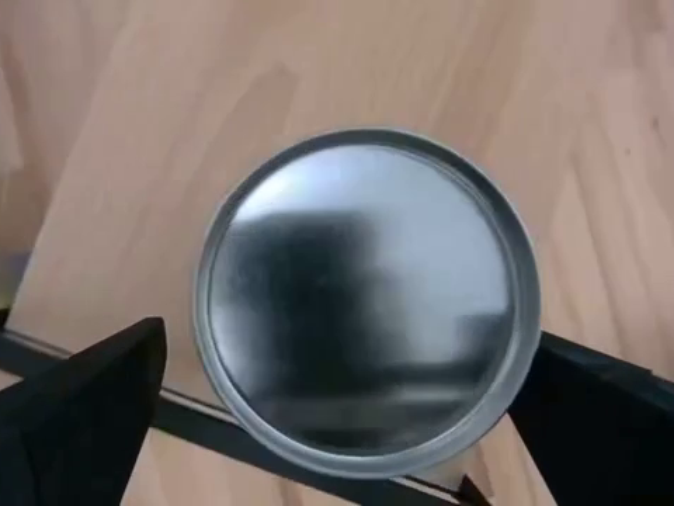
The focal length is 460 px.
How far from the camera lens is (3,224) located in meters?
0.31

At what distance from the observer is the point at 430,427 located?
0.09 meters

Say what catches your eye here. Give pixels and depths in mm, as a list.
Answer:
- board (267, 113): 188 mm

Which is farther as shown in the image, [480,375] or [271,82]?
[271,82]

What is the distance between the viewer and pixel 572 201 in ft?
1.14

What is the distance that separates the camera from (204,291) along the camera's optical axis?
8.8 centimetres

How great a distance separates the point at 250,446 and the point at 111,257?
0.310 ft

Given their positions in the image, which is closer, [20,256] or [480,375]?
[480,375]

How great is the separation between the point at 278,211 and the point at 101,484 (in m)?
0.06

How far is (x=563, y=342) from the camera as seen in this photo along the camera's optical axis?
94 mm

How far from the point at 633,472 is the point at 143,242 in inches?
6.63

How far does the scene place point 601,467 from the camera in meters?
0.08

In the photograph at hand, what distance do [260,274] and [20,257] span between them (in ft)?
1.03

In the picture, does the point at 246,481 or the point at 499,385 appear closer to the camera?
the point at 499,385

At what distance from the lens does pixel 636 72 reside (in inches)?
14.10

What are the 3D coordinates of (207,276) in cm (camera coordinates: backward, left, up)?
(-8.9, 2.6, -0.5)

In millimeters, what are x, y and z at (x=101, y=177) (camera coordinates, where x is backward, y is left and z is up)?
(-181, 98, 31)

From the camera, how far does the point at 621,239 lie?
350mm
